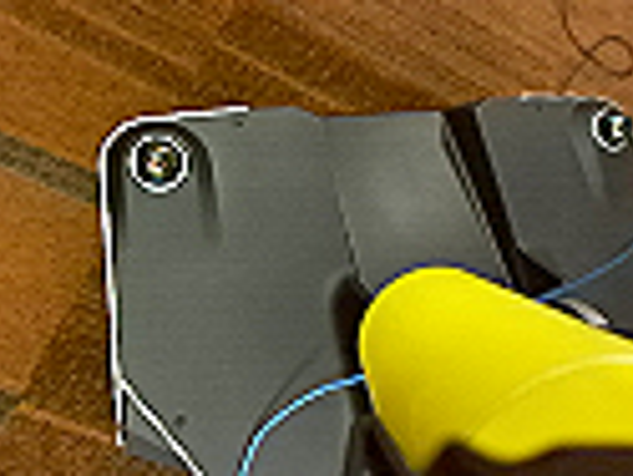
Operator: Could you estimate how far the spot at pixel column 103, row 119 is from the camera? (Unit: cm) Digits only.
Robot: 68.8
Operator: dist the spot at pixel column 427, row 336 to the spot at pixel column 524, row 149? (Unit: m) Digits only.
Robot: 0.462
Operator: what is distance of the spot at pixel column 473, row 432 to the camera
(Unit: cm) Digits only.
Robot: 13.8
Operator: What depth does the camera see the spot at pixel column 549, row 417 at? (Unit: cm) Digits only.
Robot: 14.0
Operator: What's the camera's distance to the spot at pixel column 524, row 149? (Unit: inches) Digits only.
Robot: 22.0
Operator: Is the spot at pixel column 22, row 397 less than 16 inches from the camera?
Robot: no
